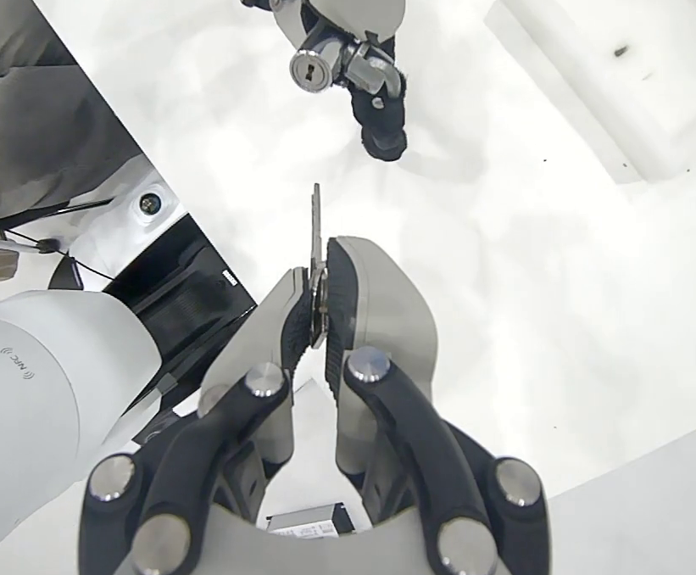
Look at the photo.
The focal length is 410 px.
**Question:** How far from the spot at pixel [271, 188] is the keyhole seen at [309, 74]? Roughly is fine.
**Answer:** About 350 millimetres.

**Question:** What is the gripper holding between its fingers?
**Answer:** A metal key

**Question:** Find the distance between the keyhole seen at [309, 74] and the camera. Roughly is fine.
**Answer:** 161 millimetres, roughly.

**Question:** Tell me if the spot at pixel [654, 307] is beyond 200 millimetres from the camera.
**Answer:** yes

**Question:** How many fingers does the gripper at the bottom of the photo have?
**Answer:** It has two fingers.

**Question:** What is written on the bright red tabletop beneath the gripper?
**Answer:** The tabletop is white, not red, and no writing can be seen on its surface.

